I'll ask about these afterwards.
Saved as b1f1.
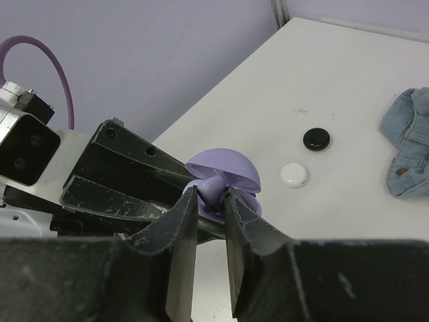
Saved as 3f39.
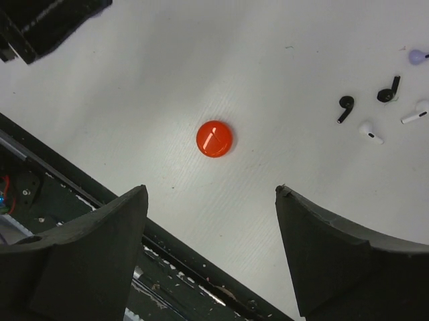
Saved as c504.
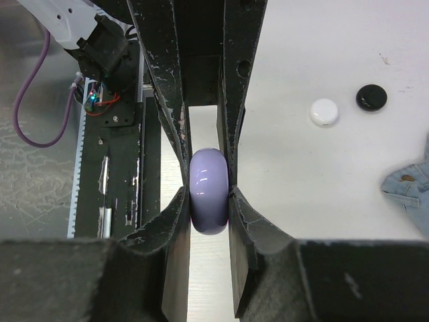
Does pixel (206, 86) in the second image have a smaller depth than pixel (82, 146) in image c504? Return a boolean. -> true
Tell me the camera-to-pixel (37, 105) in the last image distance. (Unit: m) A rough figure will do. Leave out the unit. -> 0.55
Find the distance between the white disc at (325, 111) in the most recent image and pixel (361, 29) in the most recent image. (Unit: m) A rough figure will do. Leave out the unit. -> 0.21
